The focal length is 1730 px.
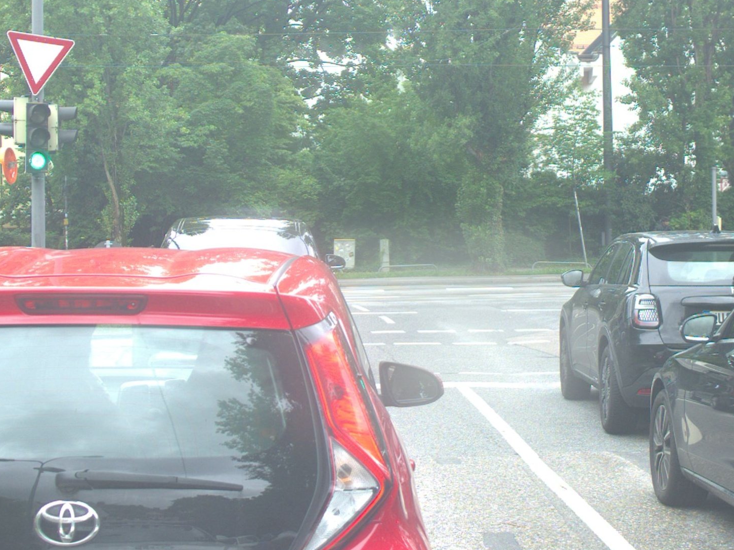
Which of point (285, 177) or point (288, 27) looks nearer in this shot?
point (285, 177)

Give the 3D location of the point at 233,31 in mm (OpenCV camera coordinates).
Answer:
(-5056, -9212, 65770)

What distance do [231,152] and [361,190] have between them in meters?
4.97

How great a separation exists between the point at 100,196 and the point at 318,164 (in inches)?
308

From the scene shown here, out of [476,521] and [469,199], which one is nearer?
[476,521]

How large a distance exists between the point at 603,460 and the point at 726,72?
49635 millimetres

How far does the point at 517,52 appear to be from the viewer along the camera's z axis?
5142 centimetres

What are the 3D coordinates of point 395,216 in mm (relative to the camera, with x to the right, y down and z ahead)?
(1028, -2088, 61893)

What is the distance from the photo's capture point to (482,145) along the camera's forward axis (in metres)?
52.6

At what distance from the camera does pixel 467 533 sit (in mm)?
8928

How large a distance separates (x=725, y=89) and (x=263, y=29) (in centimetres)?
1768

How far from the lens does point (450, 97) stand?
51.9 metres

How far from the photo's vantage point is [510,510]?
962cm

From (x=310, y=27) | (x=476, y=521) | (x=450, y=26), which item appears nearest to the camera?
(x=476, y=521)

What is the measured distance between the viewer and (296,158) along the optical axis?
62225 millimetres

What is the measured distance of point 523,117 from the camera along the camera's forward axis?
171ft

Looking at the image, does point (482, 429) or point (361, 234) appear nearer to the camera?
point (482, 429)

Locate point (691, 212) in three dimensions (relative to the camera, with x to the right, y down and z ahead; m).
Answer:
(11.19, -2.15, 60.15)

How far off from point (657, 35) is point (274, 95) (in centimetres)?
1328

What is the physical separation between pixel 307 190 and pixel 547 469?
160ft

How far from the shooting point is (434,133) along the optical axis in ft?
171

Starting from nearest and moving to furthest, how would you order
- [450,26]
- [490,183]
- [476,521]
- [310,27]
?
1. [476,521]
2. [450,26]
3. [490,183]
4. [310,27]

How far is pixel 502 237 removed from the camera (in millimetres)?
52783
